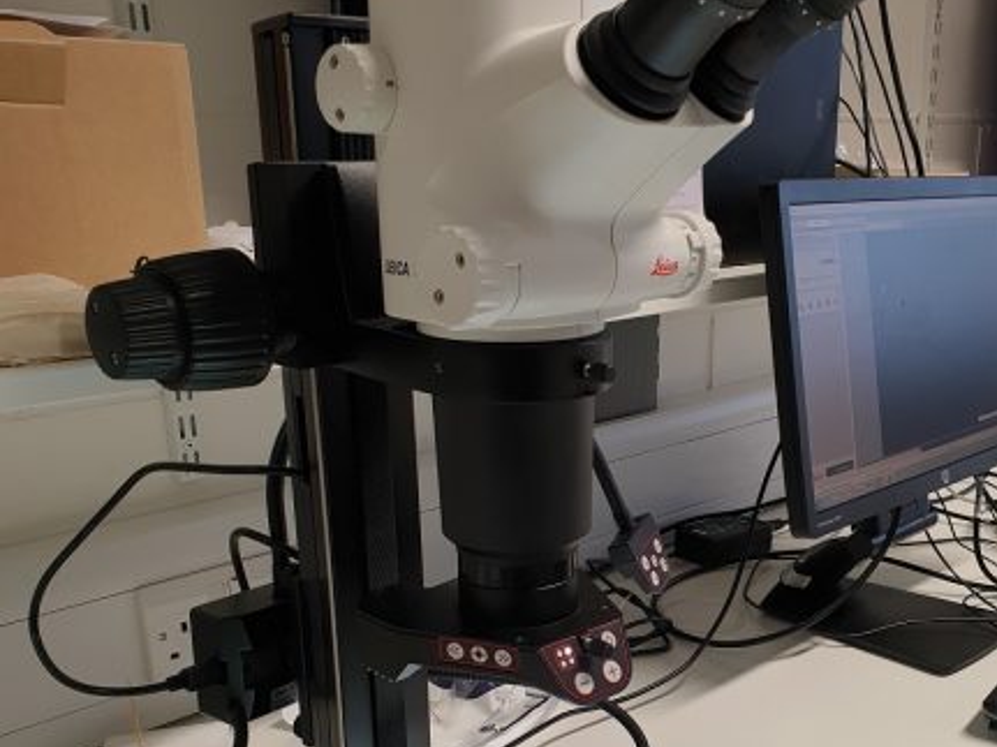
> What's the depth to the computer monitor near (896, 380)? (in cm) A rough figure will do. Answer in a sentence.
The estimated depth of the computer monitor near (896, 380) from the camera is 138 cm.
> For this image, determine the depth of the point at (109, 745). (in cm) A rough figure will do. Answer in a sentence.
The distance from the camera to the point at (109, 745) comes out to 115 cm.
> If I drew a straight line from the computer monitor near (896, 380) to the point at (736, 188), how long would it be? (in cm) A rough figure will do. Answer in a sentence.
From the computer monitor near (896, 380) to the point at (736, 188) it is 25 cm.
> In three-dimensional space, how far apart are the point at (109, 745) and the point at (89, 435)? (in cm) A rough figure will do. Answer in a sentence.
The segment joining the point at (109, 745) and the point at (89, 435) has a length of 25 cm.
> How do the point at (736, 188) and the point at (574, 364) compare, which is closer to the camera? Answer in a sentence.
Between the point at (574, 364) and the point at (736, 188), the nearer to the camera turns out to be the point at (574, 364).
> Please tell me the depth of the point at (89, 435) as seen from the camera. (in cm) A rough figure will do. Answer in a sentence.
Judging by eye, the point at (89, 435) is 114 cm from the camera.
